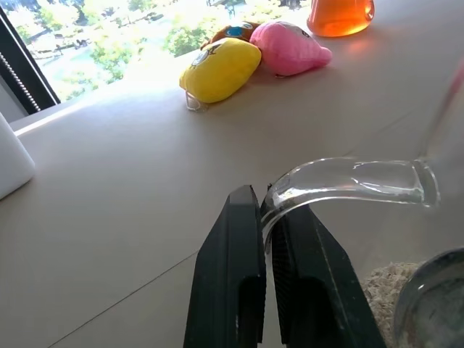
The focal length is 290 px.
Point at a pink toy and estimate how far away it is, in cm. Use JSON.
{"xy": [291, 52], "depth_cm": 34.1}
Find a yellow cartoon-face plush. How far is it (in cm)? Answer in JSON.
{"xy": [226, 63], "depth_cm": 31.7}
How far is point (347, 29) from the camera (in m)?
0.44
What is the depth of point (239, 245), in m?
0.07
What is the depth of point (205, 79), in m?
0.32
